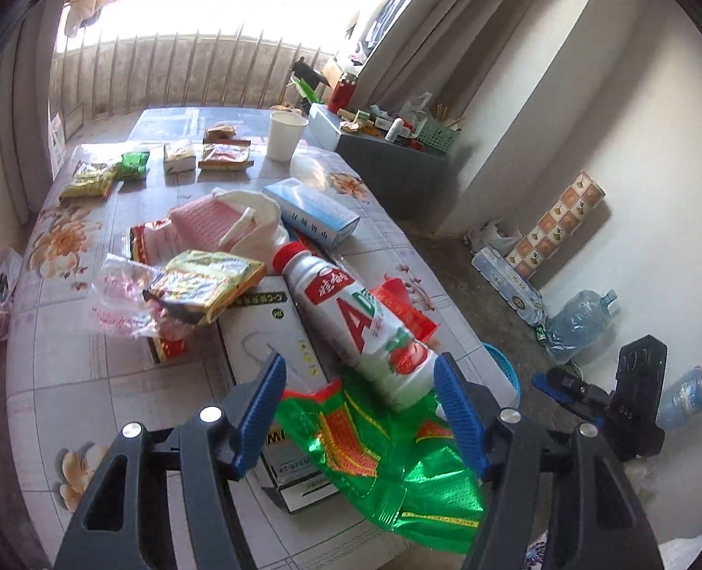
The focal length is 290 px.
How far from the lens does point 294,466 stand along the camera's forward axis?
0.18 meters

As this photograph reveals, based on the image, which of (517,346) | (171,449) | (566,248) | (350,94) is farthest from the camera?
(566,248)

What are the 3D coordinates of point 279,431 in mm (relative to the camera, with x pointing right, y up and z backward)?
(-54, -109, -190)

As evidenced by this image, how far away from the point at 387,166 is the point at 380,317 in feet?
3.21

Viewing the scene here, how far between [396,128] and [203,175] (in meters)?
0.83

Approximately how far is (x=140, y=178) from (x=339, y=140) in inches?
28.32

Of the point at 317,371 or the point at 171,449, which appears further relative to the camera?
the point at 317,371

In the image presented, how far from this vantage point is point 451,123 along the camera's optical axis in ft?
3.56

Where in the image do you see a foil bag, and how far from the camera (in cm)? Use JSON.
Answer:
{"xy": [384, 447], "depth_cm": 22.1}

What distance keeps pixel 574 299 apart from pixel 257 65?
7.963 feet

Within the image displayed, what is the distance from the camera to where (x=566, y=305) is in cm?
120.2

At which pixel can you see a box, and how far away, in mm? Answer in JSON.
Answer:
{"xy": [268, 344], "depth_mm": 227}

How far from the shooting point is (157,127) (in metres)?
0.53

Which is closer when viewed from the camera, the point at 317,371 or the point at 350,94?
the point at 317,371

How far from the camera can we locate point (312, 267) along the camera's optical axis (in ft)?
0.88

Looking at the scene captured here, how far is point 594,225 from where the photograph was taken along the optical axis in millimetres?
1131

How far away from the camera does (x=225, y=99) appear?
1593 millimetres

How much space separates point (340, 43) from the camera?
148.6 centimetres

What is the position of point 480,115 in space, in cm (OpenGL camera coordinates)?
(60.5, 80.6, -108.8)
